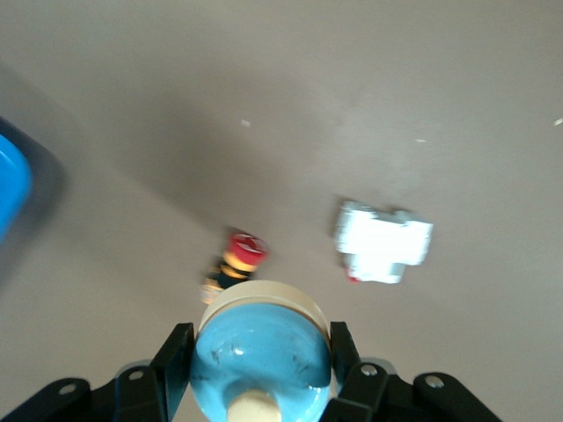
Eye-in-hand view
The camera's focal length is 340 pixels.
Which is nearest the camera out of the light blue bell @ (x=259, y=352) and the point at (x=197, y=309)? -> the light blue bell @ (x=259, y=352)
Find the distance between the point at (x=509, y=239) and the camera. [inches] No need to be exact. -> 14 in
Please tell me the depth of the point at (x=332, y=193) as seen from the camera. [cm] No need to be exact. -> 34 cm
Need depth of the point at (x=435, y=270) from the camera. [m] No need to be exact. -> 0.36 m
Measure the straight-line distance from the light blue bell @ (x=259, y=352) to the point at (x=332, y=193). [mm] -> 234 mm
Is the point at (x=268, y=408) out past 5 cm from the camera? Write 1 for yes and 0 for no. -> 1
